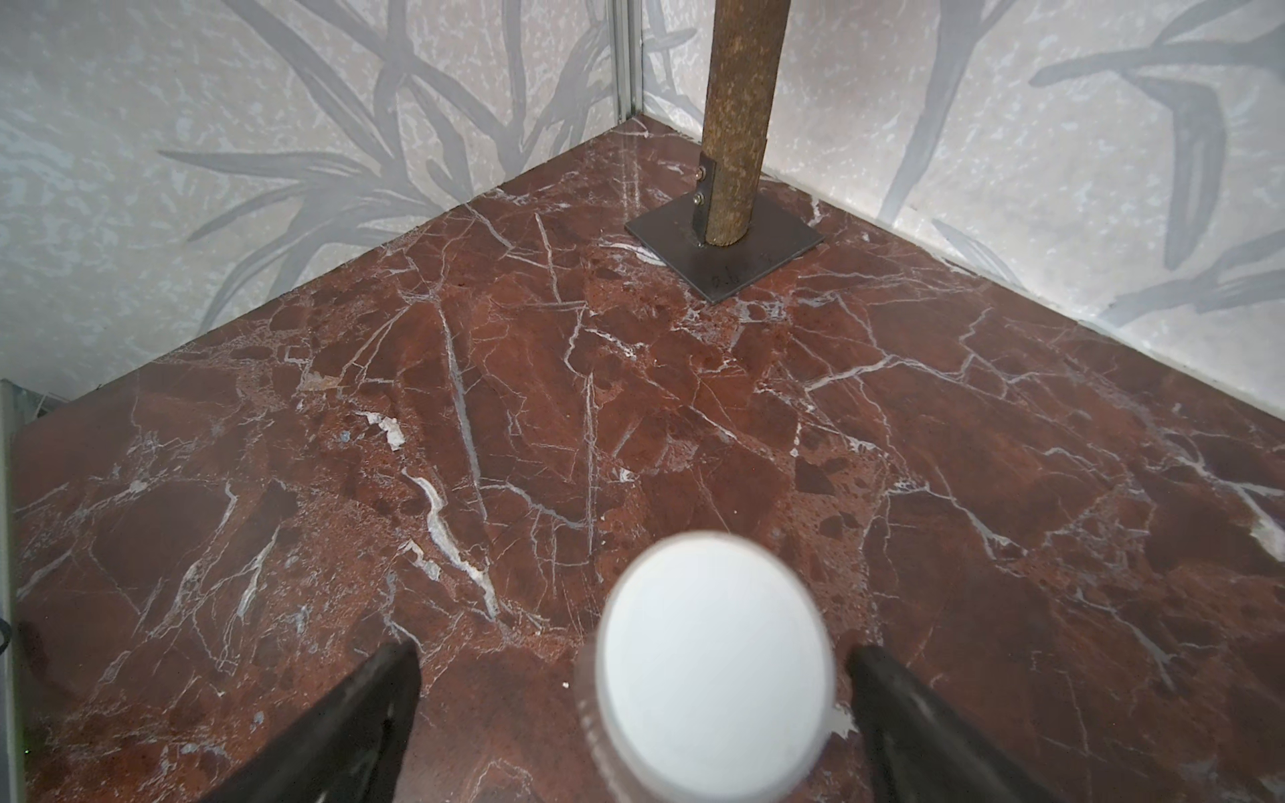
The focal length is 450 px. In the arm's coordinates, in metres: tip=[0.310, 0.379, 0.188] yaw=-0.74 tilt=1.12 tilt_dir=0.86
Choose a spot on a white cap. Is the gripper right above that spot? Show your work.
White cap: pixel (715, 667)
Going straight down, the gripper lands at: (630, 662)
Error right in the image: about 0.015 m
Error up in the image: about -0.005 m
Image right, in the arm's axes = (cos(yaw), sin(yaw)) = (cos(-0.74), sin(-0.74)) = (0.738, -0.674)
Image up, in the arm's axes = (-sin(yaw), cos(yaw)) = (0.674, 0.738)
Move = error right * image right + error up * image up = 0.015 * (0.738, -0.674) + (-0.005) * (0.674, 0.738) = (0.008, -0.014) m
Target = tip + move = (0.310, 0.379) + (0.008, -0.014) = (0.318, 0.365) m
Length of the move = sqrt(0.008^2 + (-0.014)^2) = 0.016 m
Lined up (within 0.02 m)? 0.016 < 0.02, so yes
